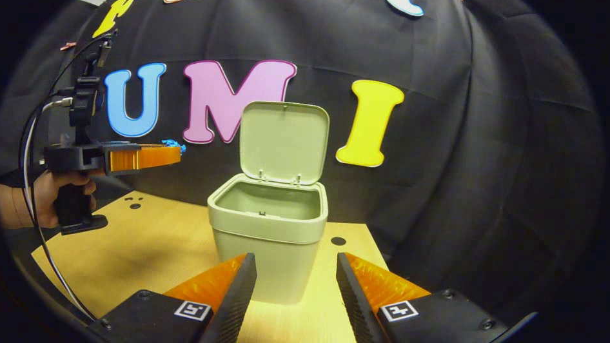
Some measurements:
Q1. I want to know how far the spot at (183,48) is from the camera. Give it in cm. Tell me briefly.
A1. Roughly 46.5 cm.

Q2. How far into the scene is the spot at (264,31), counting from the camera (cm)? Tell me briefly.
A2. Depth: 46.7 cm.

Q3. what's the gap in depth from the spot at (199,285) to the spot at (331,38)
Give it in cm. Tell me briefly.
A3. Estimated 38.5 cm.

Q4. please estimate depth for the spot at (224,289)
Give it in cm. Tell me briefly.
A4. About 9.0 cm.

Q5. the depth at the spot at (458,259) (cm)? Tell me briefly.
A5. Estimated at 53.3 cm.

